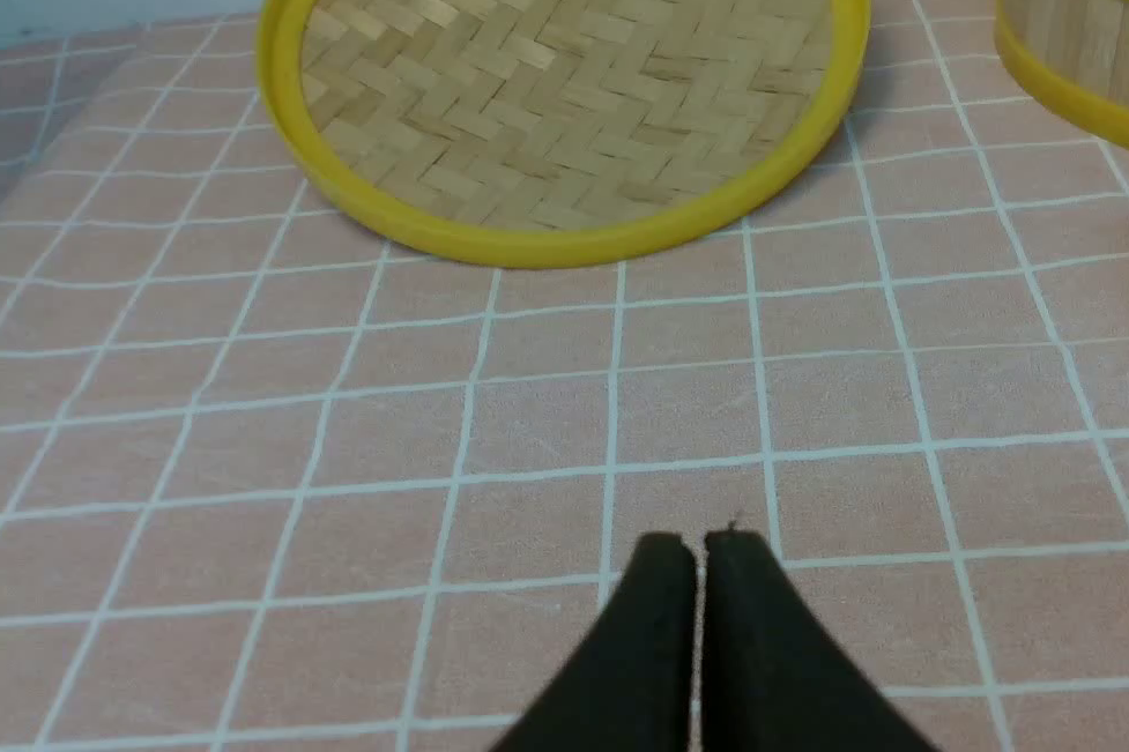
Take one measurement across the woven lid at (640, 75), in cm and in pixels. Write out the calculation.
Physical size: about 22.3 cm
Endpoints: (302, 75), (823, 75)
Apparent size = 823 - 302 = 521 px
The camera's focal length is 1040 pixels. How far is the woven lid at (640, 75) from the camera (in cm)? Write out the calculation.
Distance = focal length * physical size / apparent size = 1040 * 22.3 / 521 = 44.5 cm
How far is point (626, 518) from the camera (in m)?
0.301
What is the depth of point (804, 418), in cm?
32.2
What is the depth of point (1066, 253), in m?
0.370
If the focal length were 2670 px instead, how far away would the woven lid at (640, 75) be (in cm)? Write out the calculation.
Distance = focal length * physical size / apparent size = 2670 * 22.3 / 521 = 114.3 cm
